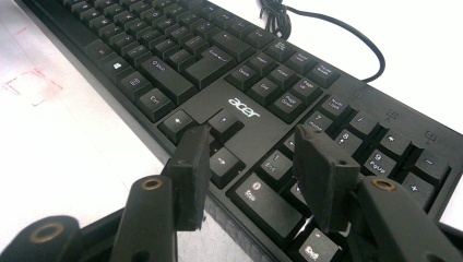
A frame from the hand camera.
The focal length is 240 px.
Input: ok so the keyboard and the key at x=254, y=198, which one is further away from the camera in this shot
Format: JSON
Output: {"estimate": "keyboard"}
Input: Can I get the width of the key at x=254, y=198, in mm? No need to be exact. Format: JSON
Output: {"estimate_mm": 17}
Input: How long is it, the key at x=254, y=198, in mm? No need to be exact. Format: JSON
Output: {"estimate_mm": 32}
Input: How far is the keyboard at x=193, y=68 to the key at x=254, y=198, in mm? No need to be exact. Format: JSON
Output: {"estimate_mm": 100}
